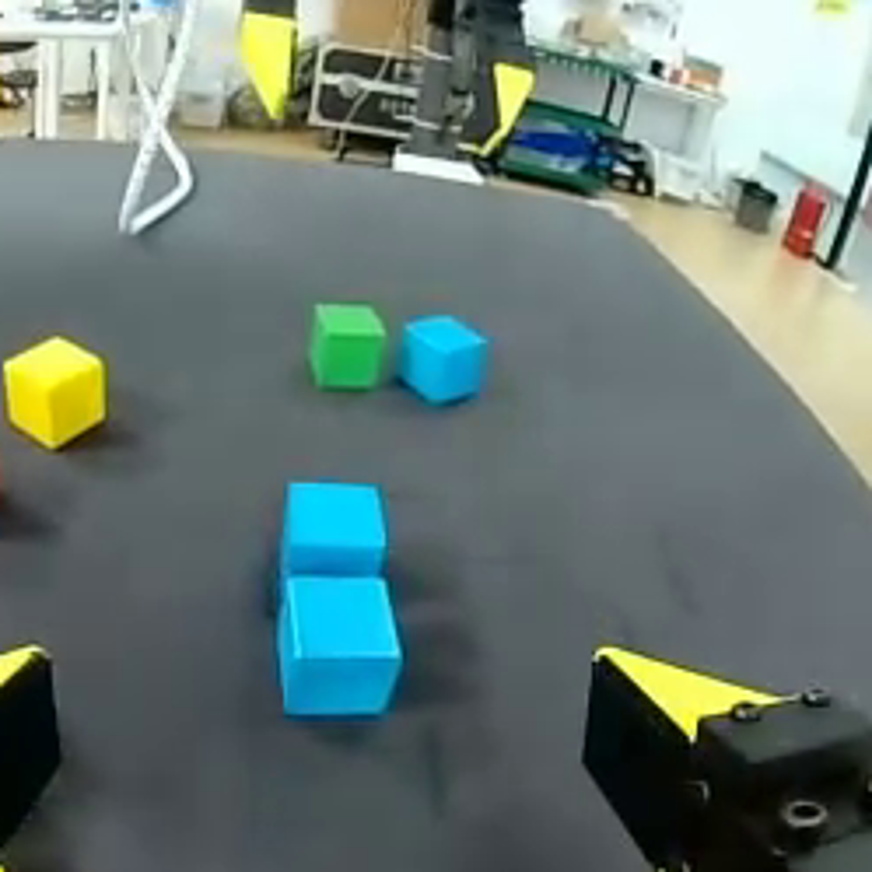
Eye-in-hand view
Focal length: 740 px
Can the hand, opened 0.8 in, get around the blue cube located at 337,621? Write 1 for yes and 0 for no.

0

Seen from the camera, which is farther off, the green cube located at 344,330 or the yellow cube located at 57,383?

green cube

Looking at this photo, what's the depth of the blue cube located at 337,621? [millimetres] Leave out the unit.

199

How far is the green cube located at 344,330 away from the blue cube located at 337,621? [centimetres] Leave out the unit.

17.7

